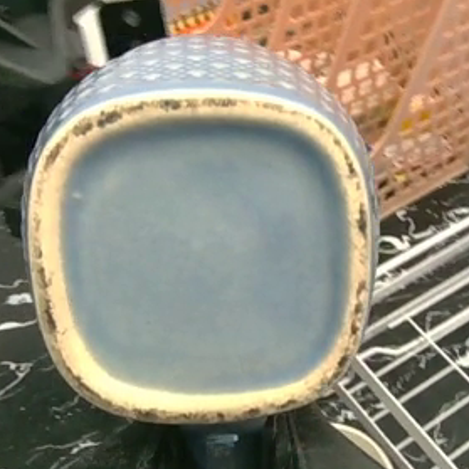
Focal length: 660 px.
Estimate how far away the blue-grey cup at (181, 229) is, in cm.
8.9
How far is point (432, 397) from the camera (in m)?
0.526
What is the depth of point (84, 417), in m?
0.514
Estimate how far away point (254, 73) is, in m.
0.087
